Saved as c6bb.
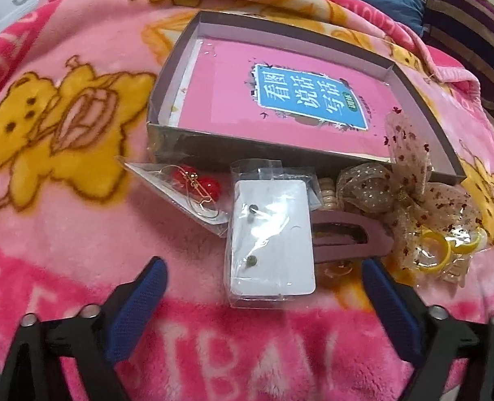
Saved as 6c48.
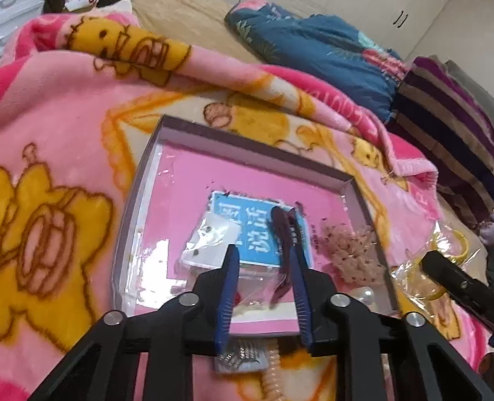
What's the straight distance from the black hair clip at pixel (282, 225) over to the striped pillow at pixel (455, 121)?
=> Approx. 26 inches
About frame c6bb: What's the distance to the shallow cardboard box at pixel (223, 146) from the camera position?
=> Approx. 6 inches
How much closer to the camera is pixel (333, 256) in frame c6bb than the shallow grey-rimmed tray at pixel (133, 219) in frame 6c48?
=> 3 inches
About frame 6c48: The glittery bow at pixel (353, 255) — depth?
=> Approx. 11 inches
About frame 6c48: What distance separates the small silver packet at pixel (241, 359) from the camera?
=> Approx. 7 inches
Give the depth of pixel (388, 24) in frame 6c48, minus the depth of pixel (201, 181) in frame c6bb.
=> 68 inches
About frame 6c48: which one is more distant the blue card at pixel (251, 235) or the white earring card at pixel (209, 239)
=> The blue card
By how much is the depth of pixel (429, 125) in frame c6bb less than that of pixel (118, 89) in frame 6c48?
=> 3 inches
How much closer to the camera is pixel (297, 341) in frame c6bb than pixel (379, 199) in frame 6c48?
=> 12 inches
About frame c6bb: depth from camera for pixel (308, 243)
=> Approx. 5 inches
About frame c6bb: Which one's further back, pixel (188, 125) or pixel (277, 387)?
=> Pixel (188, 125)
